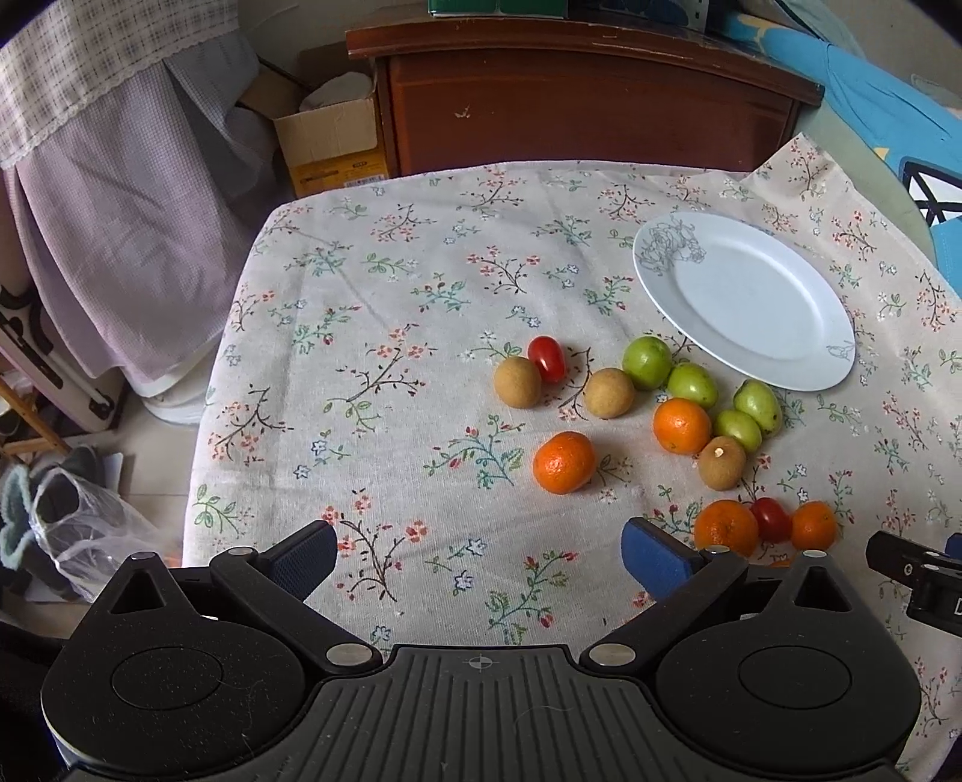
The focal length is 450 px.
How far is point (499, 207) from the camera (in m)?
0.37
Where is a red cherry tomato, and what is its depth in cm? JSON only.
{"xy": [546, 351], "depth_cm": 25.8}
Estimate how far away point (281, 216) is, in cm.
36.2
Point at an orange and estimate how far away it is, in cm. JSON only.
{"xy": [563, 465], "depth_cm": 20.5}
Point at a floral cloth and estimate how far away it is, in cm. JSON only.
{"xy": [355, 411], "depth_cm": 25.4}
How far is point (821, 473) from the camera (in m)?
0.23
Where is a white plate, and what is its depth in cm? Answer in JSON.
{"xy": [729, 286], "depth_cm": 31.3}
